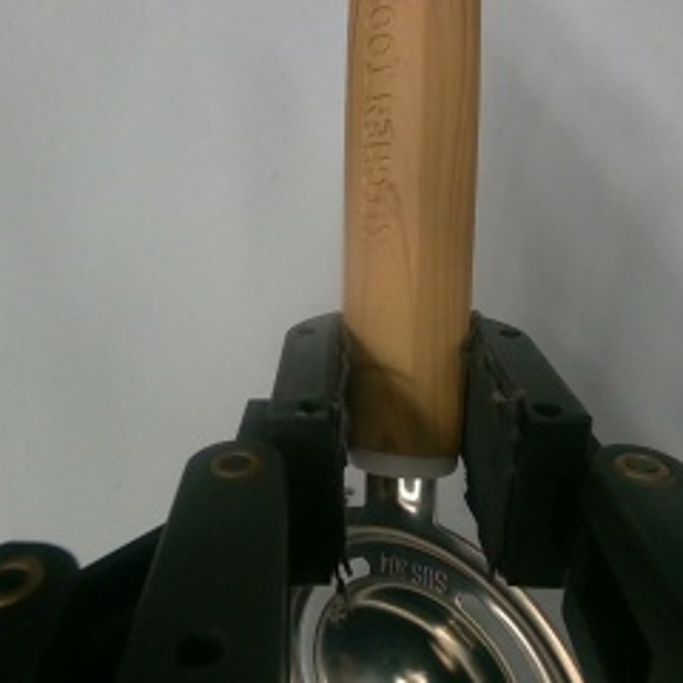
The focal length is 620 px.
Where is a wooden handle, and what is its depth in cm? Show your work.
Position in the image: (414, 35)
Edges: (346, 235), (471, 238)
Size in the image = sqrt((471 - 346)**2 + (238 - 235)**2) = 125 px
Physical size ~ 2.0 cm
Distance from the camera = focal length * physical size / size in the image = 620 * 2.0 / 125 = 9.9 cm
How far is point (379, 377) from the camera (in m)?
0.096
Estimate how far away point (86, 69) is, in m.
0.219
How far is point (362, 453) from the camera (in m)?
0.097
